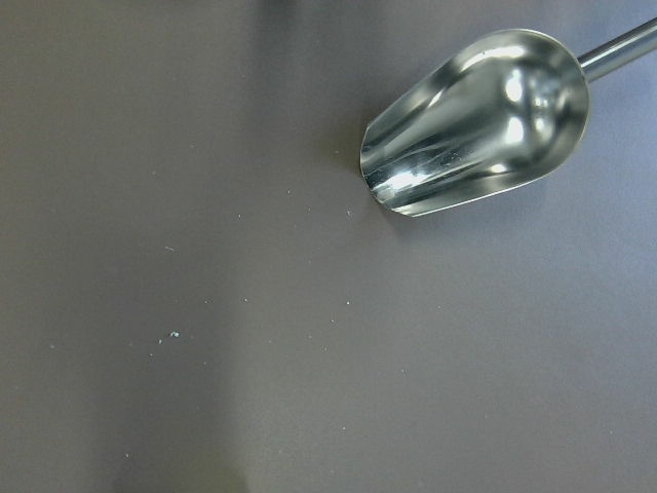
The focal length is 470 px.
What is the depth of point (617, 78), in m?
0.345
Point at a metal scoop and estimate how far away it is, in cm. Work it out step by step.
Position in the image: (477, 118)
Edges: (473, 42), (554, 168)
Size in pixels = sqrt((554 - 473)^2 + (168 - 42)^2) = 150 px
Real size ≈ 9.6 cm
Distance = focal length * real size / size in pixels = 470 * 9.6 / 150 = 30.1 cm
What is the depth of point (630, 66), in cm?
34.6
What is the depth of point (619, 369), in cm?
34.5
